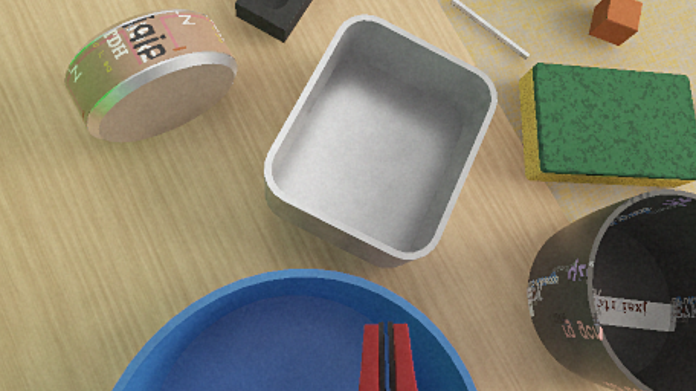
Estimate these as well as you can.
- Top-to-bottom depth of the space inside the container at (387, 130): 54 mm
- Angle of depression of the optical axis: 76 degrees
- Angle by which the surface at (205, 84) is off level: 90 degrees
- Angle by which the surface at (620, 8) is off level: 0 degrees
